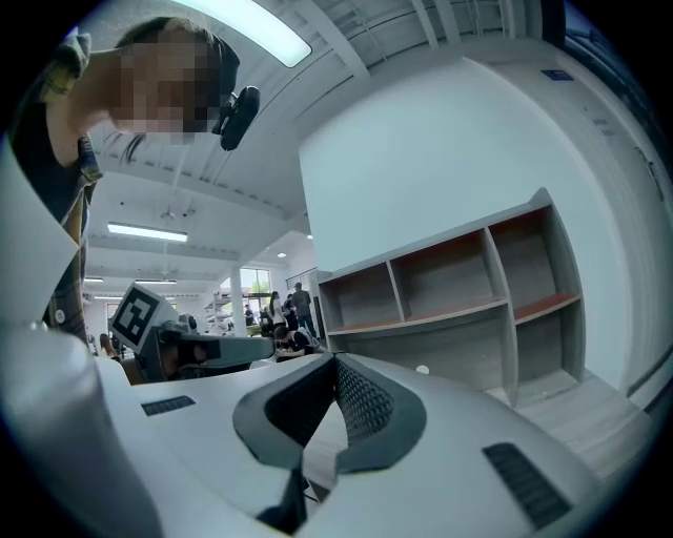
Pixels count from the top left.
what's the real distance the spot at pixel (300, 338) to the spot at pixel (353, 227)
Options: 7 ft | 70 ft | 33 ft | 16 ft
7 ft
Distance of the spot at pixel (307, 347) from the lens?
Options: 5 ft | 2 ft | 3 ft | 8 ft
8 ft
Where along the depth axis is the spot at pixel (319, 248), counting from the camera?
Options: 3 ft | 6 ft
3 ft
